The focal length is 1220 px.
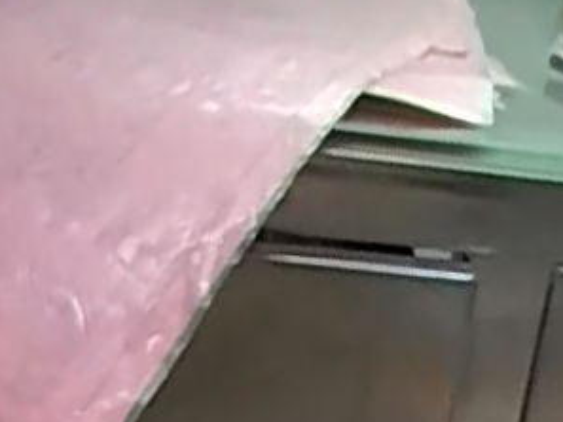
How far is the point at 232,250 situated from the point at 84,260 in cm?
4.4

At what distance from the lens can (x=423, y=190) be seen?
41.2 cm

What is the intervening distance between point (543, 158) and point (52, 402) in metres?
0.187

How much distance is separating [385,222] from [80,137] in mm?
109

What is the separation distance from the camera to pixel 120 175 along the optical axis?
0.367 meters

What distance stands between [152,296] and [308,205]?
0.066 m

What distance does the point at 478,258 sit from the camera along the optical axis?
40.9cm

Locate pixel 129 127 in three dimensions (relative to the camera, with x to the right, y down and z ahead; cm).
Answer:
(-4.6, -2.5, 37.0)

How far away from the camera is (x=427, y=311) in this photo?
411 millimetres

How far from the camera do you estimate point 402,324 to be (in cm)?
41.4

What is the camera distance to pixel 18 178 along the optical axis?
0.364m

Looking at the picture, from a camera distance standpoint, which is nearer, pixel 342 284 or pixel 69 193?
pixel 69 193

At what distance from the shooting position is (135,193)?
37.1 cm

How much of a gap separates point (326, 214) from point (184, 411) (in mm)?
106

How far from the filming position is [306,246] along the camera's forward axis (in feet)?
1.283

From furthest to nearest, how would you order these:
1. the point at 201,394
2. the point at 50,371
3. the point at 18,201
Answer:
the point at 201,394 > the point at 18,201 > the point at 50,371

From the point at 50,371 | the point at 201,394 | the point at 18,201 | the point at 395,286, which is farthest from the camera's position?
the point at 201,394

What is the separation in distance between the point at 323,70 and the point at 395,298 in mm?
80

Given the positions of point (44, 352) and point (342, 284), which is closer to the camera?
point (44, 352)

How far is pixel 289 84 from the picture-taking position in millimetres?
406

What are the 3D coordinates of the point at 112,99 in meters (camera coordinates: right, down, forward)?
(-0.051, -0.034, 0.371)

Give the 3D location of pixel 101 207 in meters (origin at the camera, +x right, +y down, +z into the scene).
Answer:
(-0.052, -0.001, 0.354)

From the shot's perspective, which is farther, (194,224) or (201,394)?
(201,394)
